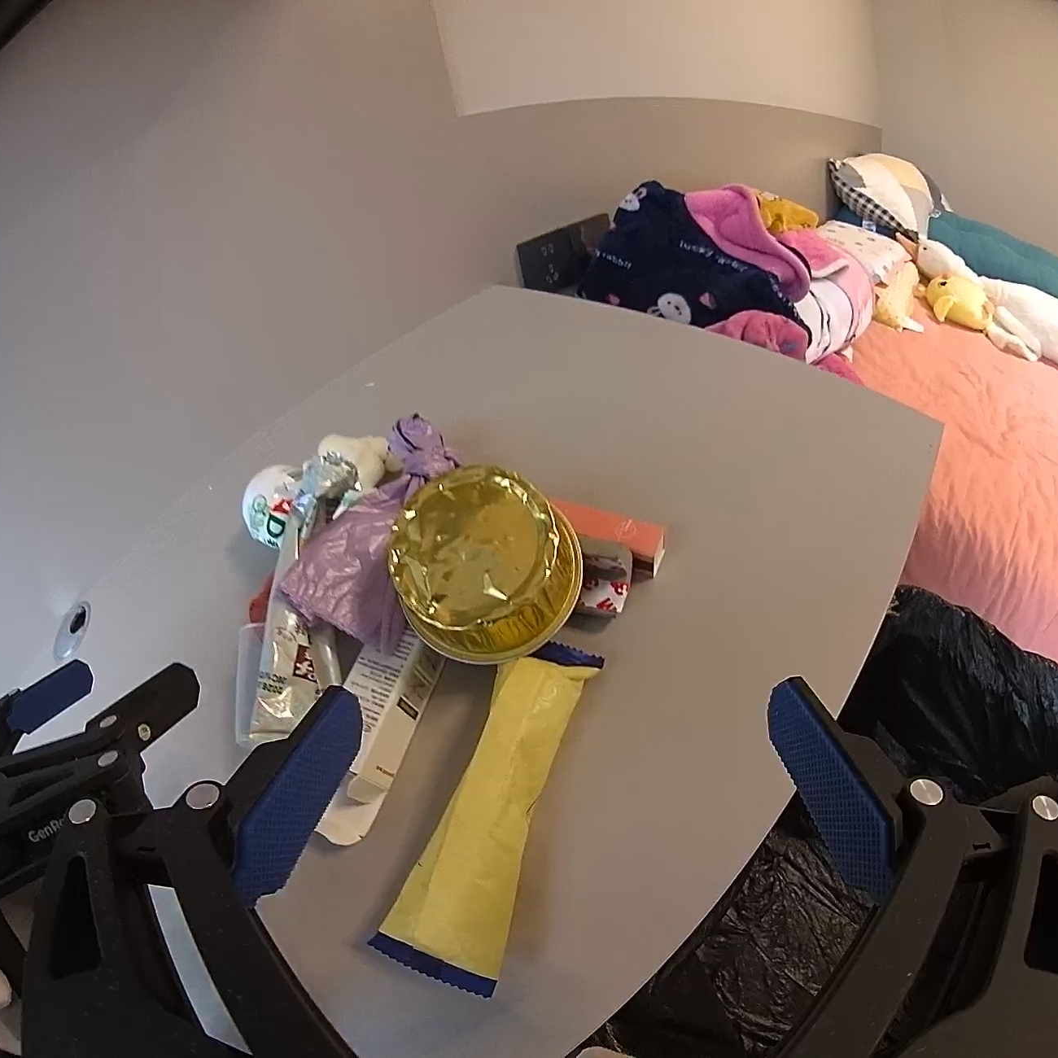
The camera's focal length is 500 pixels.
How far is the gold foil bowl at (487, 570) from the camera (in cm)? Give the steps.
Actual span ≈ 7.9 cm
Opposite edges: (415, 494), (549, 638)
Apparent span = √((549 − 415)² + (638 − 494)²) = 197 px
Distance = focal length × actual span / apparent span = 500 × 7.9 / 197 = 20.1 cm
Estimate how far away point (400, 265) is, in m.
0.433
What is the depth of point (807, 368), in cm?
34.3
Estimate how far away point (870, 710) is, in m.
0.384
